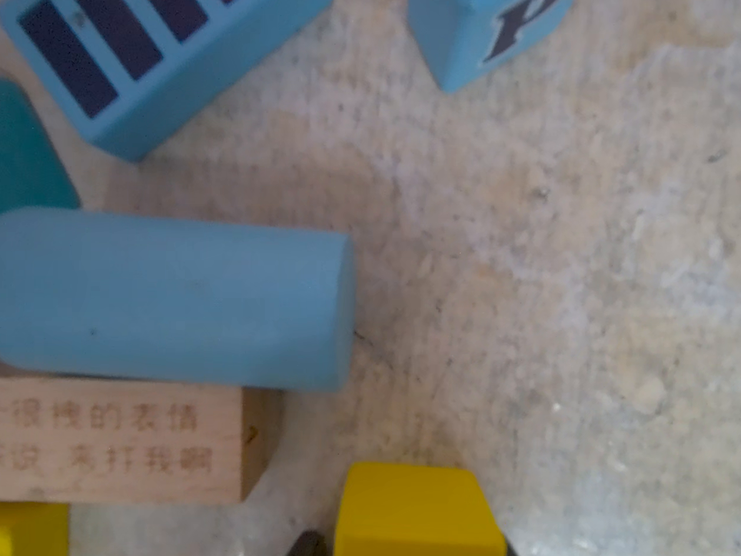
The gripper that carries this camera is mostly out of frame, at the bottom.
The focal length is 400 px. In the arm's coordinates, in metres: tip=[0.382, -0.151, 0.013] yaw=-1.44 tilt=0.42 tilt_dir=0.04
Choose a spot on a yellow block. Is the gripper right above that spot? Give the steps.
Yellow block: at (421, 543)
Going straight down, the gripper lands at: (398, 551)
Offset right in the picture ≈ 0.003 m
Offset up in the picture ≈ 0.015 m
Picture right, in the arm's axes = (cos(yaw), sin(yaw)) = (cos(-1.44), sin(-1.44)) = (0.130, -0.991)
Picture up, in the arm's axes = (-sin(yaw), cos(yaw)) = (0.991, 0.130)
Move = offset right × picture right + offset up × picture up = 0.003 × (0.130, -0.991) + 0.015 × (0.991, 0.130) = (0.015, -0.001) m
Target = tip + move = (0.382, -0.151) + (0.015, -0.001) = (0.397, -0.152) m
Length of the move = √(0.015² + (-0.001)²) = 0.015 m
Lined up (within 0.02 m)? 0.015 < 0.02, so yes
